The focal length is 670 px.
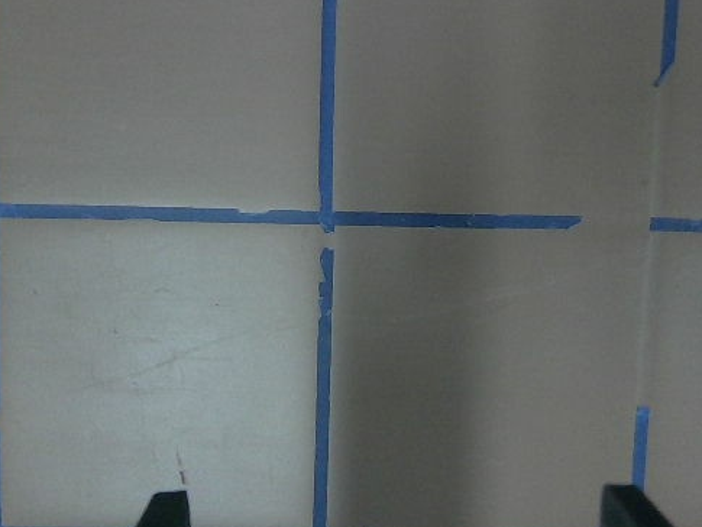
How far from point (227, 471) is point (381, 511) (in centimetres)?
11.9

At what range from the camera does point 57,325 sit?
48.4 centimetres

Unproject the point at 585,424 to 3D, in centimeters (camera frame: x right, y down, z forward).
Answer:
(17.6, 12.1, 50.9)

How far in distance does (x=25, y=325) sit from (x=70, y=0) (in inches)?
9.14

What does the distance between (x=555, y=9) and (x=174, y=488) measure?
44.6cm

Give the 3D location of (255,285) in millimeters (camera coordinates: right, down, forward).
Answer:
(-70, 16, 488)

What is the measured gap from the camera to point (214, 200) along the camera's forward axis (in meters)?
0.481

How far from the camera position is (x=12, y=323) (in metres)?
0.483

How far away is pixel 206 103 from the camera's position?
474mm

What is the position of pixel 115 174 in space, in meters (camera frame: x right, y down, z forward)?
(-0.168, -0.064, 0.476)

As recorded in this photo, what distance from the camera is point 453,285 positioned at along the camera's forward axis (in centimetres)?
49.4

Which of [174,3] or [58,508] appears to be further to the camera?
[58,508]

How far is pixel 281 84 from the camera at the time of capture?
18.71 inches

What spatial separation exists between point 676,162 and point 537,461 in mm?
243

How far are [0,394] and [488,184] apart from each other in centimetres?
38.8

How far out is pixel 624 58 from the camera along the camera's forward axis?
0.485 metres

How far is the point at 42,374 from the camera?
48.7cm

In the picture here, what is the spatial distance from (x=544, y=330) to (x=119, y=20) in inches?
14.88

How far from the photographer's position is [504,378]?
1.649 ft
